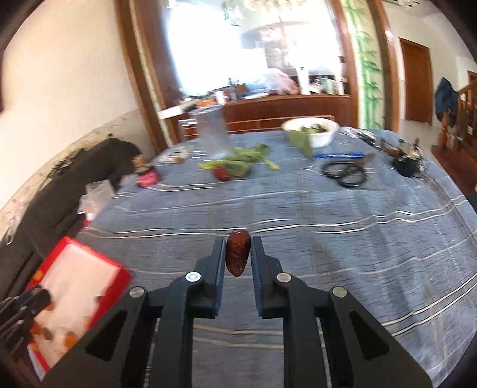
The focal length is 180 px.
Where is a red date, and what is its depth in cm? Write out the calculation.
Location: (237, 256)
Endpoints: (235, 276), (240, 229)
Apparent size = sqrt((240 - 235)^2 + (276 - 229)^2) = 47 px
Real size ≈ 3.1 cm
Distance from the camera = focal length * real size / apparent size = 180 * 3.1 / 47 = 11.9 cm
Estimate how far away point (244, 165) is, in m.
0.38
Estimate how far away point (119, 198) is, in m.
0.41
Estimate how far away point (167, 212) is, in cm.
33.0
